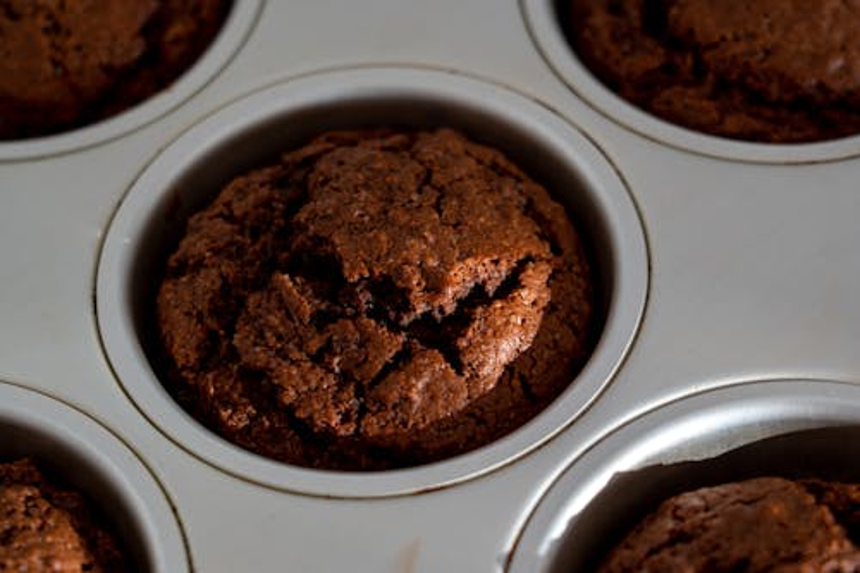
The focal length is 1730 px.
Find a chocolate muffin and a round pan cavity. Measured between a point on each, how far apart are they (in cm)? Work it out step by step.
Chocolate muffin: at (374, 301), depth ≈ 22.8 cm
Round pan cavity: at (350, 110), depth ≈ 25.5 cm
Gap across the image ≈ 2.8 cm
Depth gap = 25.5 - 22.8 = 2.7 cm
Straight-line distance = √(gap across the image² + depth gap²) = √(2.8² + 2.7²) = 3.9 cm
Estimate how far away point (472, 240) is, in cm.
23.2
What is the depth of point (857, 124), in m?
0.247
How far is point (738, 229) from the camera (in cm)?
23.5
